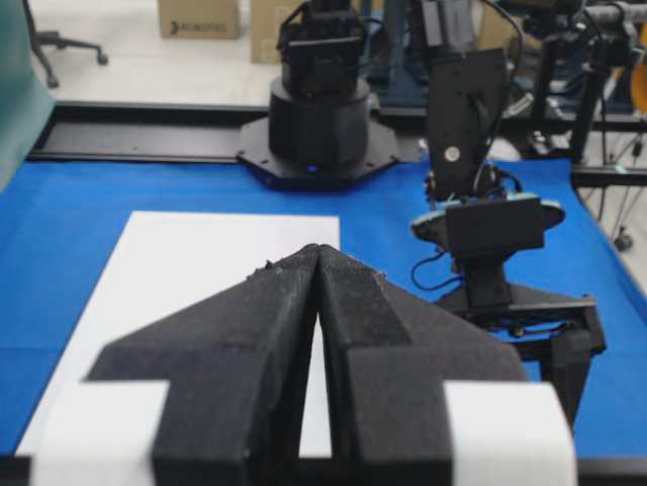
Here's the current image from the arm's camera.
- The point at (471, 285) is how far from the camera in metres? Roughly is fine.
- 0.41m
- How far is it from the blue cloth-covered table at (102, 203) over to the point at (624, 423) in metres? Roughly is fine.
- 0.55m
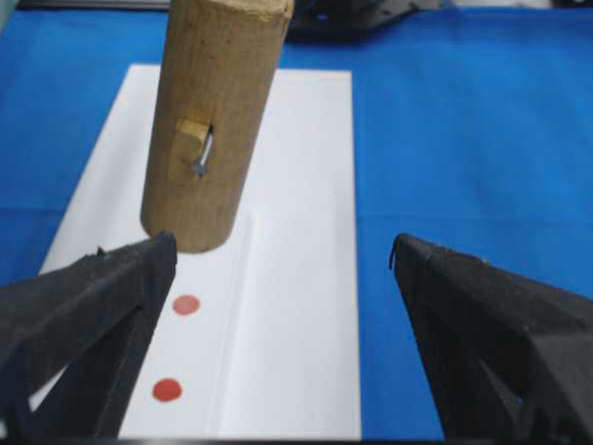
- The point at (330, 346) is how far from the camera in metres? Roughly is fine.
- 0.40m
- How far is it from the point at (329, 260) over to the point at (330, 346) in metres? Roughly is fine.
- 0.07m
